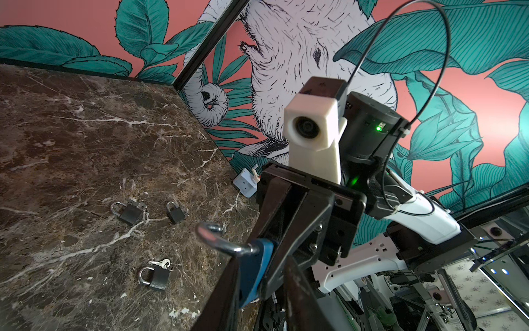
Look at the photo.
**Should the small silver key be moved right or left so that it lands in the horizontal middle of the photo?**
right

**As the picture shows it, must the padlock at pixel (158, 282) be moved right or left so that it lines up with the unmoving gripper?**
right

